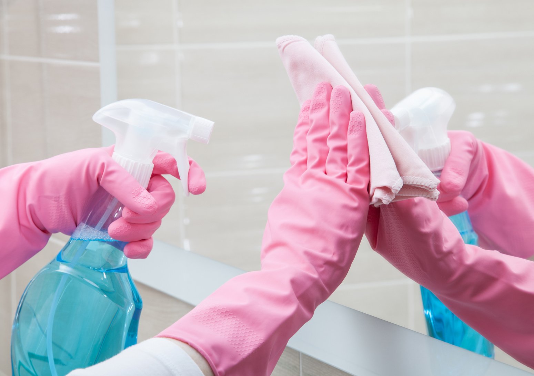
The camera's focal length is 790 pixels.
**Question:** Where along the depth axis is the pink cleaning cloth, counting from the camera?
A. 0.43 metres
B. 0.88 metres
C. 0.62 metres
**Answer:** C

**Question:** What is the distance between the camera and the white spray nozzle near x=151, y=135?
A. 1.75 metres
B. 2.78 metres
C. 0.70 metres
D. 1.10 metres
**Answer:** C

**Question:** Tell me how far into the scene the spray bottle near x=97, y=261 sits, measured from the camera.
A. 0.33 metres
B. 0.49 metres
C. 0.72 metres
**Answer:** C

**Question:** Answer this for the image: the spot at pixel x=250, y=78 closer to the camera than the spot at pixel x=53, y=175?
A. Yes
B. No
**Answer:** B

**Question:** What depth does the camera see the spot at pixel x=420, y=269 at?
A. 0.16 metres
B. 1.29 metres
C. 0.65 metres
D. 0.33 metres
**Answer:** C

**Question:** the spot at pixel x=494, y=201 further than 0.9 metres from cam
A. Yes
B. No
**Answer:** B

**Question:** Distance from the white spray nozzle near x=151, y=135 to the spray bottle near x=97, y=261?
A. 0.13 metres
B. 0.02 metres
C. 0.07 metres
D. 0.04 metres
**Answer:** A

